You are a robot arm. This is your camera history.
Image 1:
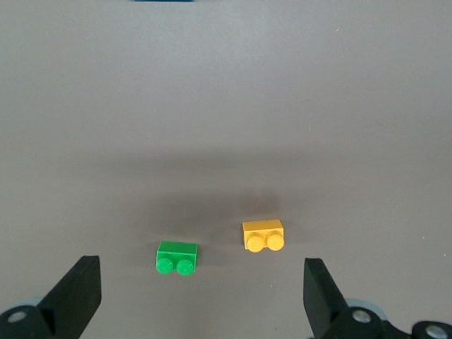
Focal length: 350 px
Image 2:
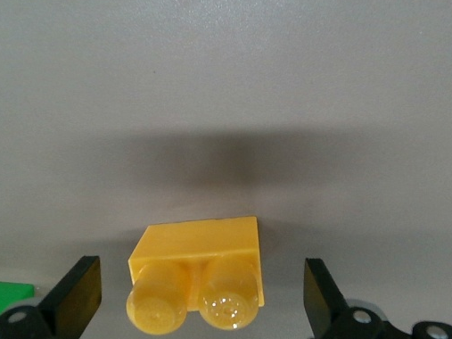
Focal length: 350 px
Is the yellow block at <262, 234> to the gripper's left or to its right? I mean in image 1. right
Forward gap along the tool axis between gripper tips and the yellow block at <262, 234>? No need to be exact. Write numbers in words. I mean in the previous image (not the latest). thirty-seven centimetres
